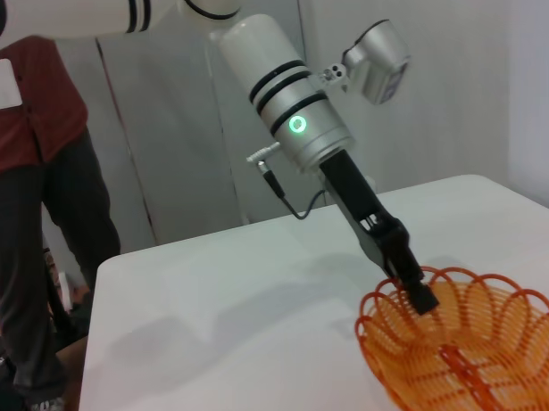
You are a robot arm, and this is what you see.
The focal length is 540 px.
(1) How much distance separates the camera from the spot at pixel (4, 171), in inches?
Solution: 48.8
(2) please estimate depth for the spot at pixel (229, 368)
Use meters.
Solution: 0.510
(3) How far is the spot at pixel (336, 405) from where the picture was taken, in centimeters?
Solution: 45.1
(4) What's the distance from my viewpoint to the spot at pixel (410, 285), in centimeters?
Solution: 44.8
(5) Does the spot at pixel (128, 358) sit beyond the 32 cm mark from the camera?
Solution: Yes.
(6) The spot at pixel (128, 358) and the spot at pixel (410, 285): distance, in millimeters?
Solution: 289
